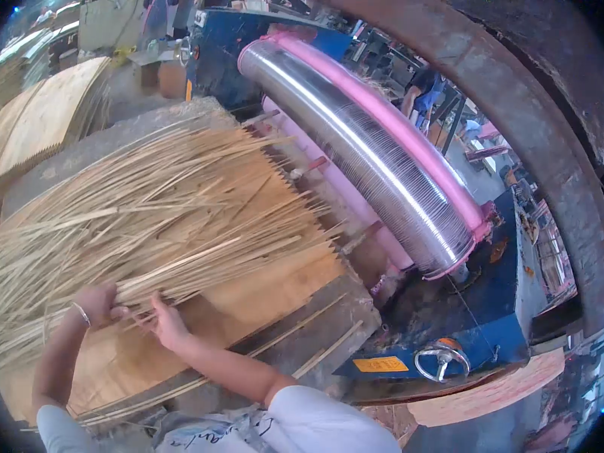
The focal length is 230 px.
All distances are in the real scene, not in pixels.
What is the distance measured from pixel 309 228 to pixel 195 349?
1.465 feet

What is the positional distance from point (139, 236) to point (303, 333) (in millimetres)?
500

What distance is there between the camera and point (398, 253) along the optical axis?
98.8cm

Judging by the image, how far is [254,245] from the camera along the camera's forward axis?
0.548 m

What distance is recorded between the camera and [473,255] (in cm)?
68.3

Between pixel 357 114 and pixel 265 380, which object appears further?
pixel 357 114

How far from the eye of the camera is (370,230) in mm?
870

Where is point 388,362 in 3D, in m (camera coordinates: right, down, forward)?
(0.303, 0.473, 0.673)

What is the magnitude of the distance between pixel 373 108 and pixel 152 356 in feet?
3.123

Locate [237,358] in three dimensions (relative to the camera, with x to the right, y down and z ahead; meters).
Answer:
(-0.127, 0.263, 0.398)

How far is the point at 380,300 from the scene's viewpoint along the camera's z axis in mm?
1158

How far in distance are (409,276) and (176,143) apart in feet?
4.207

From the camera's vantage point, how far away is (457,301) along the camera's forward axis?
55.4 cm

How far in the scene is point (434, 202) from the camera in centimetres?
61.6

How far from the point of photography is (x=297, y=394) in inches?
12.27

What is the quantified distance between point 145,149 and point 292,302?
685 mm

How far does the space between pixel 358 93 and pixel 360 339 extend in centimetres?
82.5

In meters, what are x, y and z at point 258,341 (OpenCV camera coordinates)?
(-0.110, 0.292, 0.534)

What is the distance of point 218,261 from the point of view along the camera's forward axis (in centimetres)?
48.9
